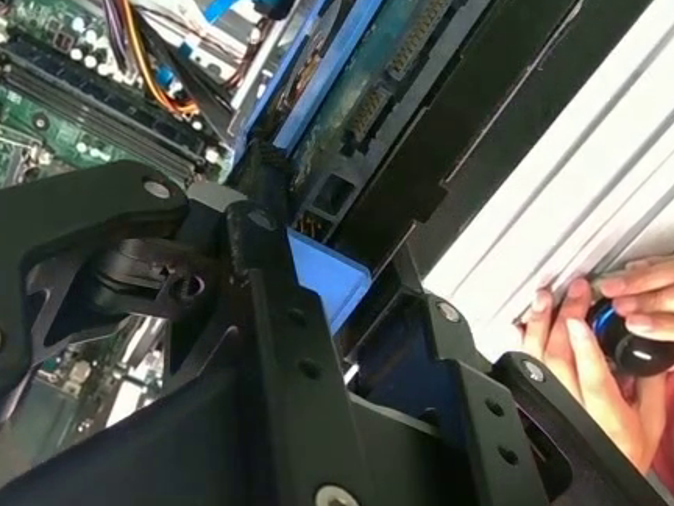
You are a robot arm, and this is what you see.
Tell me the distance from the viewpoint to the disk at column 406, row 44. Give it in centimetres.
11.5
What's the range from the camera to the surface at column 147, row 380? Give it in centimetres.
48.7
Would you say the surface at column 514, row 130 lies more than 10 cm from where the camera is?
Yes
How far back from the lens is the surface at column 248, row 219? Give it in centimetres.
11.4
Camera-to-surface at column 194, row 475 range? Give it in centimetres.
6.6
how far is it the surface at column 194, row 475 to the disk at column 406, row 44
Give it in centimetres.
8.4
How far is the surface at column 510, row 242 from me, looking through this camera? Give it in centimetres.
46.1
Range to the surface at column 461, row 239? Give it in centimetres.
45.7
